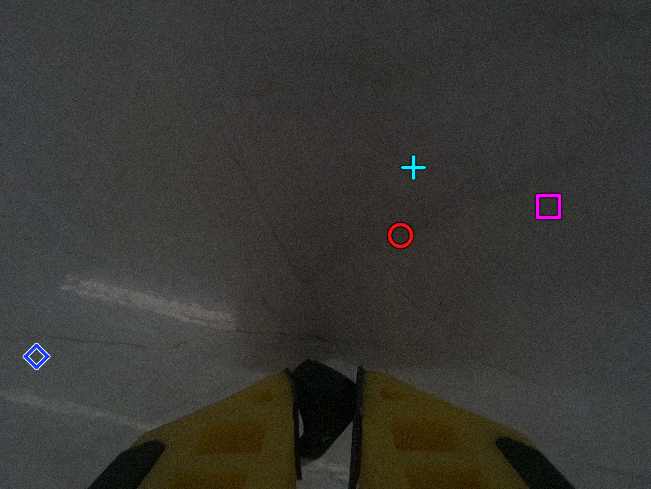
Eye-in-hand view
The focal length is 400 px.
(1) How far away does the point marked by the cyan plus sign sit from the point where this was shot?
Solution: ~8.5 cm
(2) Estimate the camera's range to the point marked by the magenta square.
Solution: ~8.7 cm
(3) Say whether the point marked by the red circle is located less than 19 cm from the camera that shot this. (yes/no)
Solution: yes
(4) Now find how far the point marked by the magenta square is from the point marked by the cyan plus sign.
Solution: ~3.2 cm
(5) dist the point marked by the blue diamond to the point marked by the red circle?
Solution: ~9.7 cm
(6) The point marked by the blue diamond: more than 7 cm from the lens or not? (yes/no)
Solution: yes
